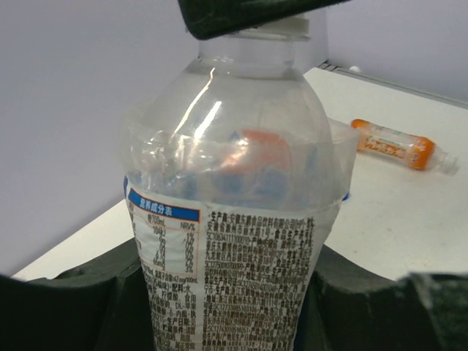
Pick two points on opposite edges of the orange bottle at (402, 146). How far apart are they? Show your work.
Real size ≈ 5.8 cm
Endpoints: (399, 161), (406, 134)
Apparent size = sqrt((406 - 399)^2 + (161 - 134)^2) = 28 px
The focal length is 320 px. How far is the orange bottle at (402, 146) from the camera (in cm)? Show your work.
Distance = focal length * real size / apparent size = 320 * 5.8 / 28 = 66.3 cm
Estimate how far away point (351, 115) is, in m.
0.829
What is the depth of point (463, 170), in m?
0.627
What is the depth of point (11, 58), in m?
0.534
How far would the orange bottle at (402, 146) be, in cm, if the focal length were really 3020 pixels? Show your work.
Distance = focal length * real size / apparent size = 3020 * 5.8 / 28 = 625.6 cm
